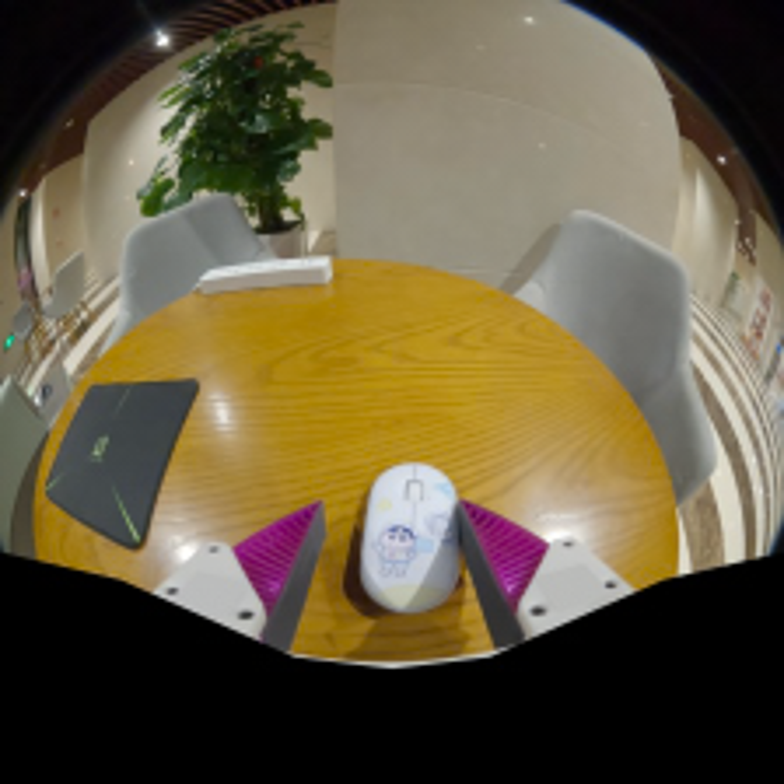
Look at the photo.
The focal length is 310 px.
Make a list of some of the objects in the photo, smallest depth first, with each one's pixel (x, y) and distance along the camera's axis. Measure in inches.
1. white rectangular box: [267, 271]; 16.9 in
2. grey chair: [166, 257]; 30.3 in

